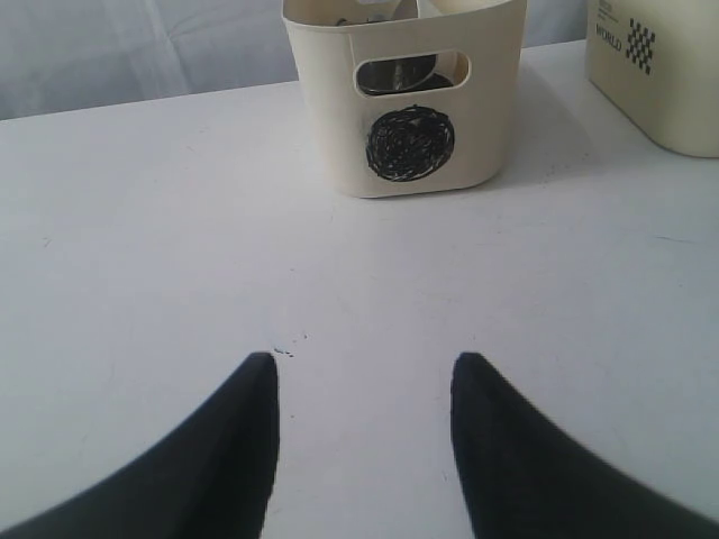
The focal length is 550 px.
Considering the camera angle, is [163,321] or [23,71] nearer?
[163,321]

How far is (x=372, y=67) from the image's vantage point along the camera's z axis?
406 mm

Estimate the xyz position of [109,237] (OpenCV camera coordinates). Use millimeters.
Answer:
(-202, -6, 452)

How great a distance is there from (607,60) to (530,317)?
1.054 feet

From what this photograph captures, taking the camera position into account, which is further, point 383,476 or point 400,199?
point 400,199

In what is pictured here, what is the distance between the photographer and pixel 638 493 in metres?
0.070

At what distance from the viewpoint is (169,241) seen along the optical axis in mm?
437

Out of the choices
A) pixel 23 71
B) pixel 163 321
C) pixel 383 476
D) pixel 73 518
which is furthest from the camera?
pixel 23 71

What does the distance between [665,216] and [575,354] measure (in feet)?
0.510

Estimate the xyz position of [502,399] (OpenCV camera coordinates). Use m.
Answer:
(0.026, 0.027, 0.099)

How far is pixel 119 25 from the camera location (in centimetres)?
70.9

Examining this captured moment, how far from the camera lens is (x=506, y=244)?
15.37 inches

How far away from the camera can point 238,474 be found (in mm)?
100

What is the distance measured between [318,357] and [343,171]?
170 mm

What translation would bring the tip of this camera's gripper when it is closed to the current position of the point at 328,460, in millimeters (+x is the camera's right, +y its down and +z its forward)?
(-16, 74, 152)

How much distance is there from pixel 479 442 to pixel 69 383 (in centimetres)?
29.6

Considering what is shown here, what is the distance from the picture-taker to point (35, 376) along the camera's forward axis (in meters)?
0.337

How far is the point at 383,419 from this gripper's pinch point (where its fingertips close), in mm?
177

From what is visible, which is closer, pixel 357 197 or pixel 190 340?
pixel 190 340

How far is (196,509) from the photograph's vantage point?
7.9 centimetres

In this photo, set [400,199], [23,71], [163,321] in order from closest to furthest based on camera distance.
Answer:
1. [163,321]
2. [400,199]
3. [23,71]

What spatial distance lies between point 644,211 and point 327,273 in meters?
0.233

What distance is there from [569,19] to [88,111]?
623 mm

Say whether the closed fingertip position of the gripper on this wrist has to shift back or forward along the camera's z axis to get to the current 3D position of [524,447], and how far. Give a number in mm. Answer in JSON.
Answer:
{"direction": "back", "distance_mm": 32}

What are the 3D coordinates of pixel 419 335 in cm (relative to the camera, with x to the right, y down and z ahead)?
(3.7, 5.4, 32.9)

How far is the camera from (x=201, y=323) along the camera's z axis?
35.8 centimetres

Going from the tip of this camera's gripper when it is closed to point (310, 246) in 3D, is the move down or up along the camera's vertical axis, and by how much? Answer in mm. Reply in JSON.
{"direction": "up", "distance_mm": 30}
